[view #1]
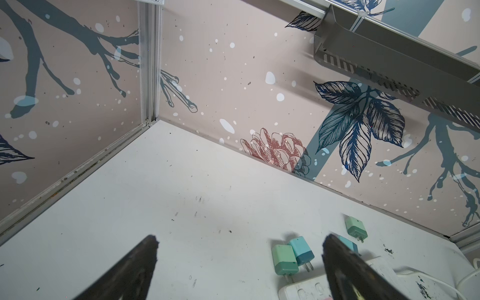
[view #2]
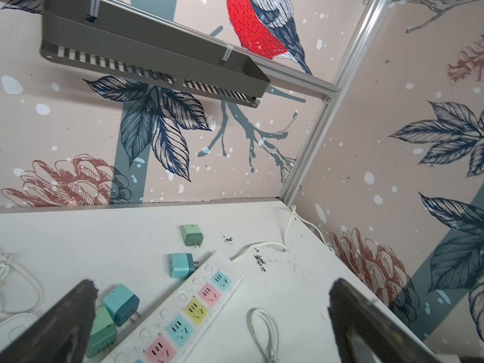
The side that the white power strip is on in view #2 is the left.
